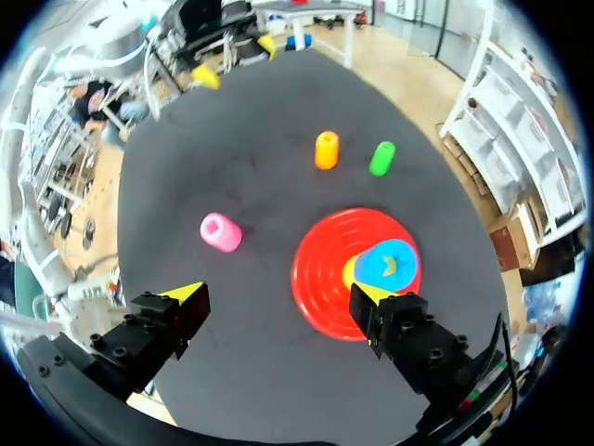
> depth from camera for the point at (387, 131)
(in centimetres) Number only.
30
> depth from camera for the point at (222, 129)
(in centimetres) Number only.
36
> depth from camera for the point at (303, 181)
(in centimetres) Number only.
29
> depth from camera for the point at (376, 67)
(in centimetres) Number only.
151
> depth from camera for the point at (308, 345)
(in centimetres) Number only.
21
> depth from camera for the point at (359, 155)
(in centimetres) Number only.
29
